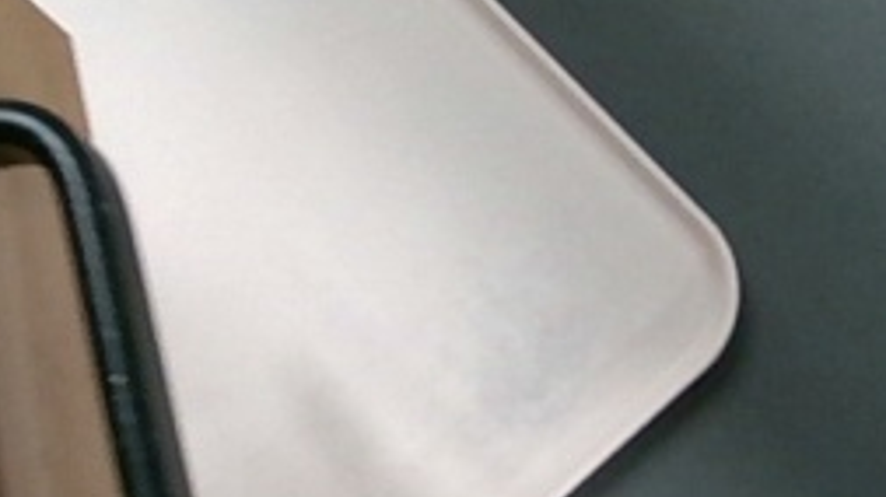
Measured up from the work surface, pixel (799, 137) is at 0.0 centimetres.
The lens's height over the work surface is 43.8 centimetres.
